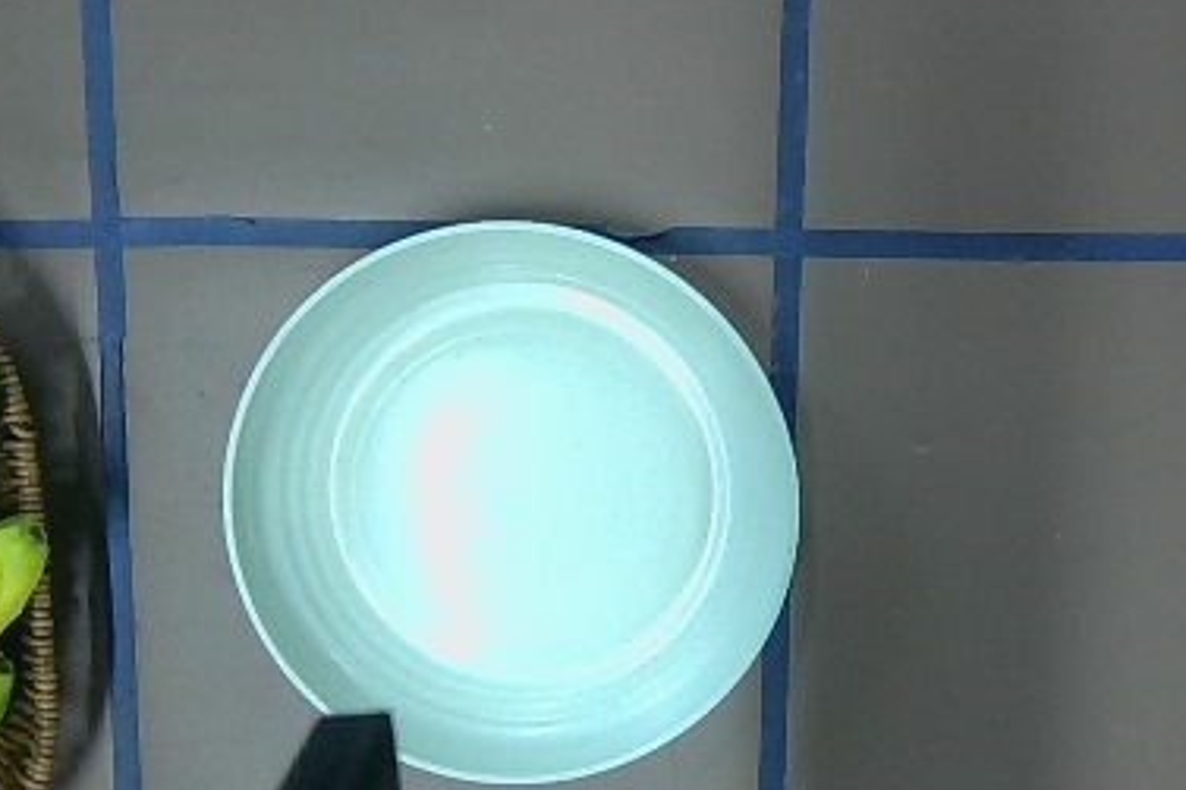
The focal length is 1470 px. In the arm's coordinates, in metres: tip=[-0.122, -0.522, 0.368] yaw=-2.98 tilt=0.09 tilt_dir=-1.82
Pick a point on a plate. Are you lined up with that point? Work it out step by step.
Plate: pixel (514, 473)
Going straight down, the gripper lands at: (756, 369)
Gap right in the picture ≈ -0.086 m
Gap up in the picture ≈ -0.038 m
Picture right, in the arm's axes = (cos(yaw), sin(yaw)) = (cos(-2.98), sin(-2.98)) = (-0.987, -0.161)
Picture up, in the arm's axes = (-sin(yaw), cos(yaw)) = (0.161, -0.987)
Move = gap right × picture right + gap up × picture up = -0.086 × (-0.987, -0.161) + (-0.038) × (0.161, -0.987) = (0.079, 0.051) m
Target = tip + move = (-0.122, -0.522) + (0.079, 0.051) = (-0.043, -0.471) m
Distance to move = √(0.079² + 0.051²) = 0.094 m
Lined up (within 0.02 m)? 0.094 ≥ 0.02, so no
